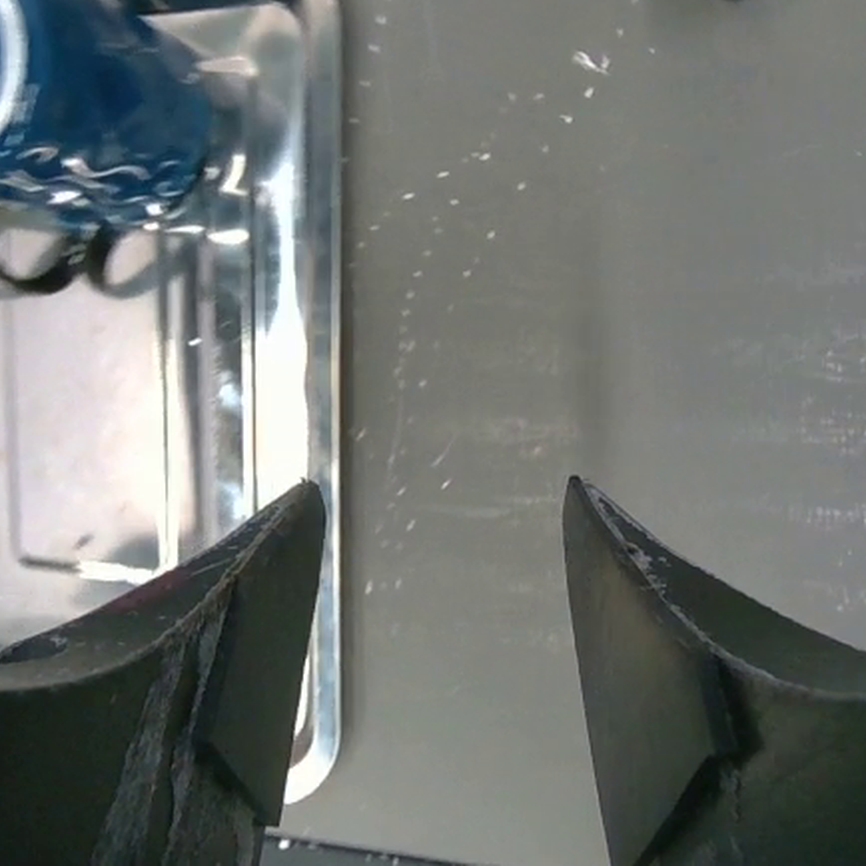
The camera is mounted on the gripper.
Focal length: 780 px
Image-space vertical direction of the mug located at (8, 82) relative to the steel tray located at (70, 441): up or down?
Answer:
up
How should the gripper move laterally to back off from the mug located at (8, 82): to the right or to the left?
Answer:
right
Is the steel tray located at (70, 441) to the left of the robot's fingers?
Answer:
yes
